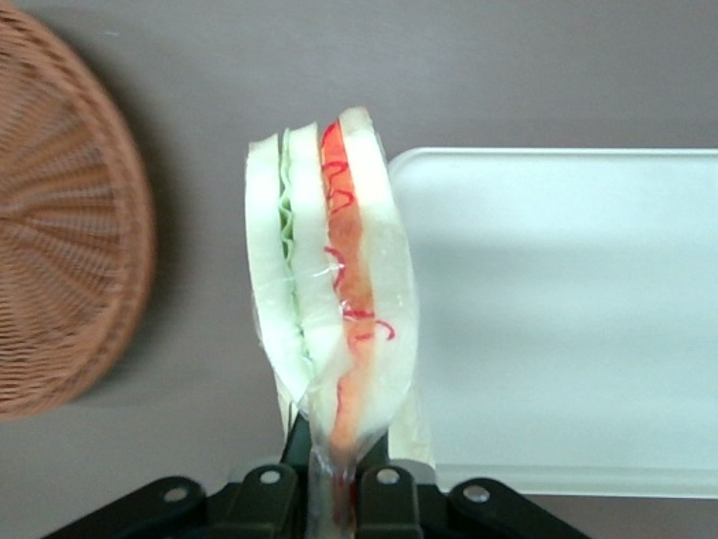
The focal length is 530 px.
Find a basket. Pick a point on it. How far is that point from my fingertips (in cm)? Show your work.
Where the fingertips would meet: pixel (345, 435), depth ≈ 16.3 cm
Basket: pixel (25, 203), depth ≈ 37.8 cm
Forward = object depth - fingertip depth = 37.8 - 16.3 = 21.5 cm
Right of the fingertips ≈ -24.5 cm
Down from the fingertips ≈ -9.6 cm
Distance = √(forward² + right² + down²) = √(21.5² + (-24.5)² + (-9.6)²) = 34.0 cm
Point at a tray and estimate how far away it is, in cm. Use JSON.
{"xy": [614, 320], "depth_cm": 38.9}
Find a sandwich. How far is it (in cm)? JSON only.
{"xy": [333, 301], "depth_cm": 15.7}
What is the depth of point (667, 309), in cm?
38.6
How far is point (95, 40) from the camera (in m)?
0.365
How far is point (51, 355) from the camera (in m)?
0.396
